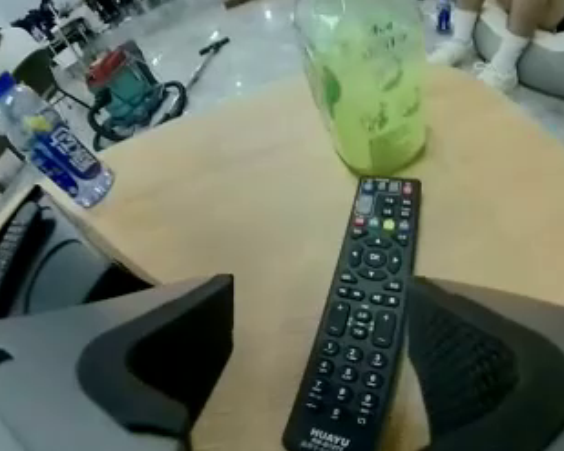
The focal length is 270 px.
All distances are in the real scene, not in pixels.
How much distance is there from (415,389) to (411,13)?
0.223 m

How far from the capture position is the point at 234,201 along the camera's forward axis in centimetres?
27.6

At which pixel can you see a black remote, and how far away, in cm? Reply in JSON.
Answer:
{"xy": [364, 320], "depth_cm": 16.3}

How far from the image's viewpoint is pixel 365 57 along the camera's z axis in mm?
135

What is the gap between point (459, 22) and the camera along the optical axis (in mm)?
731

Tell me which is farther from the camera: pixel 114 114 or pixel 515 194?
pixel 114 114

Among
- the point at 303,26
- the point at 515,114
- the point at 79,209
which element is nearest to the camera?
the point at 303,26

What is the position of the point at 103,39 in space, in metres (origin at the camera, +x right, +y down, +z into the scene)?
(-2.687, -2.454, 3.027)

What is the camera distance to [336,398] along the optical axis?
0.488ft

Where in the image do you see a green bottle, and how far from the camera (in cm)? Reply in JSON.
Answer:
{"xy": [360, 62], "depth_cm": 13.9}

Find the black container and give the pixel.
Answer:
(62, 265)

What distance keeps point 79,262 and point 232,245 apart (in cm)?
12.5

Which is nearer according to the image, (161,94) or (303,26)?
(303,26)

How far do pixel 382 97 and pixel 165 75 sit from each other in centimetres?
215.9

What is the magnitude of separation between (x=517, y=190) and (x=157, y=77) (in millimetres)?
2301

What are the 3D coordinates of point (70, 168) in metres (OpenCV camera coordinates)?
(-0.276, -0.056, 0.313)

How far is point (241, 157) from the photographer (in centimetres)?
30.6

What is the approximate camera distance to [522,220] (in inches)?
6.51

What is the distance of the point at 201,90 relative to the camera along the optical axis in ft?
4.748

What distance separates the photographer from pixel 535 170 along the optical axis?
0.570 feet
